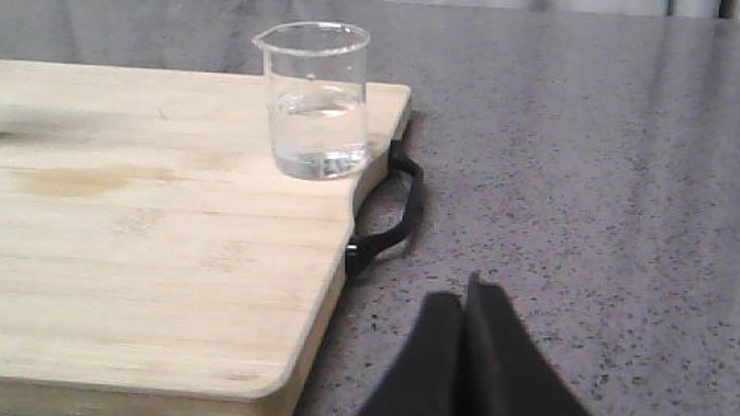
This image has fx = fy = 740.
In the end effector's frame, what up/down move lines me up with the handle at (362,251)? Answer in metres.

down 0.071 m

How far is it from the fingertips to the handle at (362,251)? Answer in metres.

roughly 0.177 m

